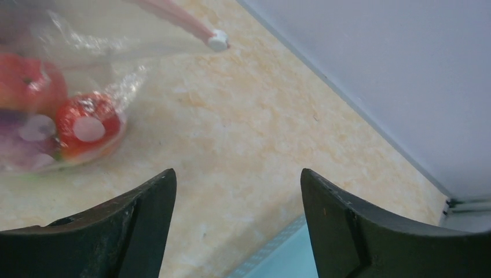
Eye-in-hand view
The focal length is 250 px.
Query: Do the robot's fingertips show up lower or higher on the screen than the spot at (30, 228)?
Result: higher
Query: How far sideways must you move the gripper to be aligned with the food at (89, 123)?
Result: 5.6 in left
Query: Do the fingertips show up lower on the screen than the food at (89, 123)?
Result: yes
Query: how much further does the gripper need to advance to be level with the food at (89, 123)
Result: around 3.2 in
